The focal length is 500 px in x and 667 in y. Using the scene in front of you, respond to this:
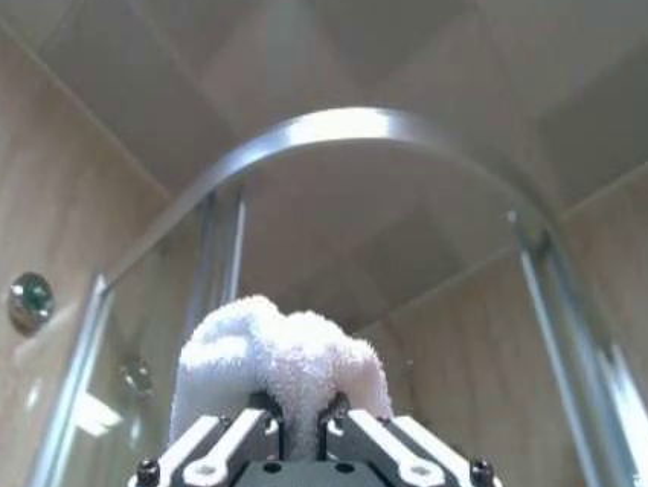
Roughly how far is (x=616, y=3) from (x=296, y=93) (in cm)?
72.6

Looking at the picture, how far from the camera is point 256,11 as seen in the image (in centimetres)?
117.3

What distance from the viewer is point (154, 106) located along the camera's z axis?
1.326 meters

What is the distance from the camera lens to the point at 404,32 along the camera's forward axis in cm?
118.6

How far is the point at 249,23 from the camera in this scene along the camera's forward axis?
118.9cm

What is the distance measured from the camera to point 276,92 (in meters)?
1.284

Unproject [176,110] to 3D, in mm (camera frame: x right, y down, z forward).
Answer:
(-409, -274, 1328)

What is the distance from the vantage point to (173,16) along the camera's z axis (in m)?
1.191

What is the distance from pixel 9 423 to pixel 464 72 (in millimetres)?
1155

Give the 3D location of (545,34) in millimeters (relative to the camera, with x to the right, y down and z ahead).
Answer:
(497, -357, 1182)

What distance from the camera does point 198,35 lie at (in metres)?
1.215

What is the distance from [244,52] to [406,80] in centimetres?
40.5

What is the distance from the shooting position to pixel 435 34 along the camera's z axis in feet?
3.900

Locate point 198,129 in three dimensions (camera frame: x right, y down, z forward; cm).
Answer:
(-35.1, -24.0, 135.5)

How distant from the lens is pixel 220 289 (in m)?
0.796
